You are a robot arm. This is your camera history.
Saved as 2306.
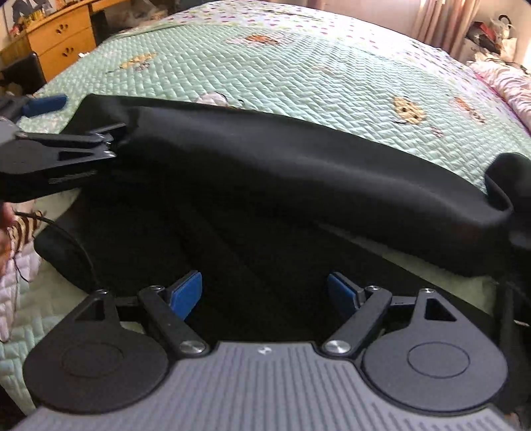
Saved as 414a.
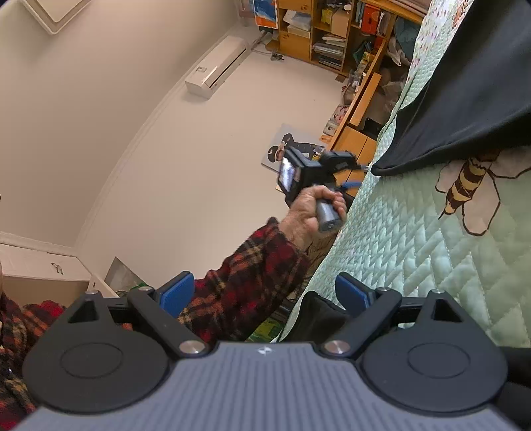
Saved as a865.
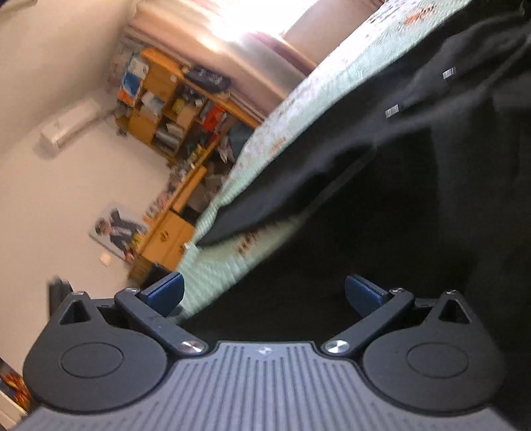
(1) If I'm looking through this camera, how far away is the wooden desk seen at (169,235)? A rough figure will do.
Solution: 1626 mm.
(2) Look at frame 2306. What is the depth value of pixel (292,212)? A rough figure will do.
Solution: 182 mm.
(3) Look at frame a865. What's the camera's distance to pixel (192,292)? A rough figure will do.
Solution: 503 mm.
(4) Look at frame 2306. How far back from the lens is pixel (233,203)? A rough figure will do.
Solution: 197 mm.
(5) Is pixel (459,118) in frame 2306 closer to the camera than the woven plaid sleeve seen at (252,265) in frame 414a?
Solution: No.
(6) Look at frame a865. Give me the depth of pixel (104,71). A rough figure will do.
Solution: 2147 mm.
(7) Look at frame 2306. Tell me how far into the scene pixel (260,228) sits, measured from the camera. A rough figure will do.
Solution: 183 mm.
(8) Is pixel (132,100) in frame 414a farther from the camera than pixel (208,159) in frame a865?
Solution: No.
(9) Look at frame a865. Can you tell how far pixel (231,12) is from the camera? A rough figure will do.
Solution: 1751 mm.
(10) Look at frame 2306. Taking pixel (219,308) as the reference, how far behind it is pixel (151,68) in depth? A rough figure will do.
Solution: 275 mm.
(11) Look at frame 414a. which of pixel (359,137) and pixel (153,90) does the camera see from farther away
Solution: Pixel (153,90).
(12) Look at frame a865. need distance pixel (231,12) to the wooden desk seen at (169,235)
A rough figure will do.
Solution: 2093 mm.
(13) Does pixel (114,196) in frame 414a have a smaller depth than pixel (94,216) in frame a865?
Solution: No.
